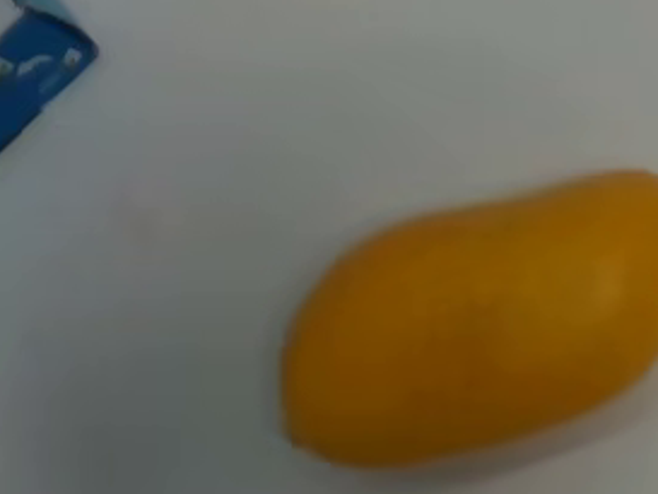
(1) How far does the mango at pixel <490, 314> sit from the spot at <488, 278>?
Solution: The vector from the spot at <488, 278> to the mango at pixel <490, 314> has a length of 0.9cm.
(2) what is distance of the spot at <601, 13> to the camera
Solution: In this image, the depth of the spot at <601, 13> is roughly 41.9cm.
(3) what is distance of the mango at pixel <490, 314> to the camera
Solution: The camera is separated from the mango at pixel <490, 314> by 35.9cm.
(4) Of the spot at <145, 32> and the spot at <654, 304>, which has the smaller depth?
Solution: Of the spot at <654, 304> and the spot at <145, 32>, the one nearer the lens is the spot at <654, 304>.
